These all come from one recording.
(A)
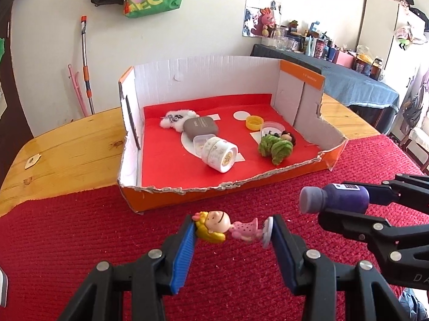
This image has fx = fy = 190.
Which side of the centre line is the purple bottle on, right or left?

right

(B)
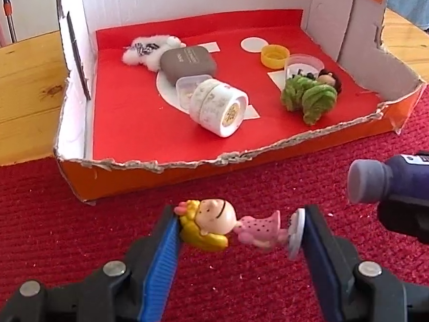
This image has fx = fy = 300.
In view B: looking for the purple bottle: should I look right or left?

right

